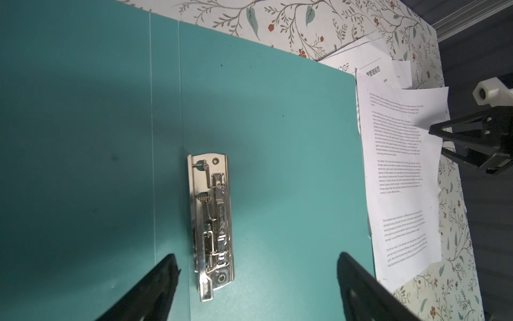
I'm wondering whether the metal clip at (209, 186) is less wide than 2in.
Yes.
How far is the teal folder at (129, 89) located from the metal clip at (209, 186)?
3.4in.
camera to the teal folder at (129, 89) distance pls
5.0in.
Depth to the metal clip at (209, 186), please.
5.7in.
